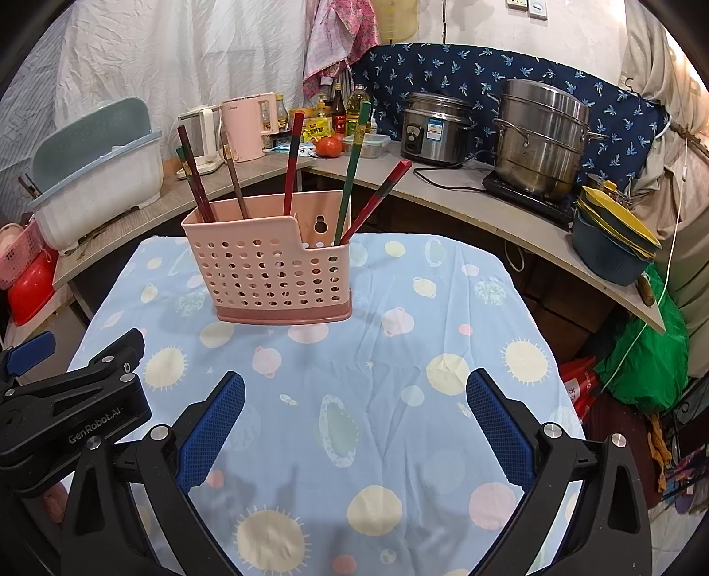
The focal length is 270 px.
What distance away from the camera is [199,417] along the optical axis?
0.068 m

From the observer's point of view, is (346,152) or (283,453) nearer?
(283,453)

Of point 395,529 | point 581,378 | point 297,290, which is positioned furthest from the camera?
point 581,378

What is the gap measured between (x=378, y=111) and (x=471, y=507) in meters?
1.481

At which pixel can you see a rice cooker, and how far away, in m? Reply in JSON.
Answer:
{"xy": [437, 129], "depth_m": 0.742}

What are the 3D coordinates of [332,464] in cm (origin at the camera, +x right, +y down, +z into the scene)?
(-2.2, 14.7, 21.2)

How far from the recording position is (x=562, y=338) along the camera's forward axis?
2.088 feet

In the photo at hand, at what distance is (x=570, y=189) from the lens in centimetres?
55.5

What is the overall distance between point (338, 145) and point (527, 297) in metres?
0.777

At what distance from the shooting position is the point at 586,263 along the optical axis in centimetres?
44.5

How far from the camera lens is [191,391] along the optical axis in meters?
0.255

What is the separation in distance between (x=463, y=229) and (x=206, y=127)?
2.545ft

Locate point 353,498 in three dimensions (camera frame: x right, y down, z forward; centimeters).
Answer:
(-0.2, 16.9, 18.8)

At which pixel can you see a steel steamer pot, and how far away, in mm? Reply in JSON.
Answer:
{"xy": [540, 137], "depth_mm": 479}

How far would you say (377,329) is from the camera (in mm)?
331

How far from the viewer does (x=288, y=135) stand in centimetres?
91.7

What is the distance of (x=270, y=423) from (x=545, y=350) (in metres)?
0.338

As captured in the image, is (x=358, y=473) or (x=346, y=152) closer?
(x=358, y=473)

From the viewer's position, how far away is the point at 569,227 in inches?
23.05
